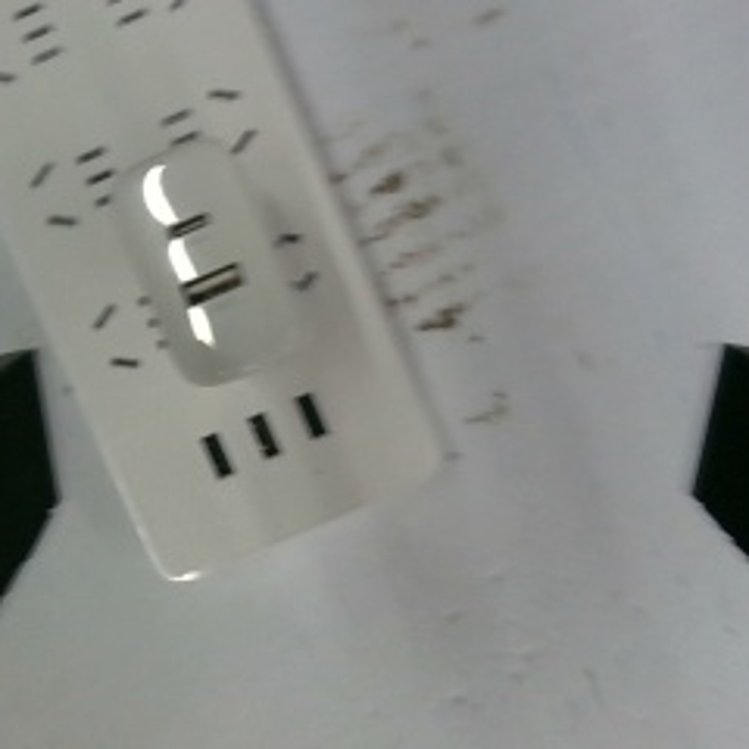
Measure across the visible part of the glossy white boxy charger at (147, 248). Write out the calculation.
True span ≈ 8.7 cm
Edge pixels: (31, 299), (323, 172)
Span in the image = √((323 − 31)² + (299 − 172)²) = 318 px
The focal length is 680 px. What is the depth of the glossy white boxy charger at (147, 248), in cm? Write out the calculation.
Distance from the camera = focal length × true span ÷ span in the image = 680 × 8.7 ÷ 318 = 18.6 cm
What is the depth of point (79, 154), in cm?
18.4
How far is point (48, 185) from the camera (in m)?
0.18
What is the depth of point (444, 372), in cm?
21.6
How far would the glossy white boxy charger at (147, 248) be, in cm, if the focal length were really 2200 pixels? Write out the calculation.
Distance from the camera = focal length × true span ÷ span in the image = 2200 × 8.7 ÷ 318 = 60.2 cm
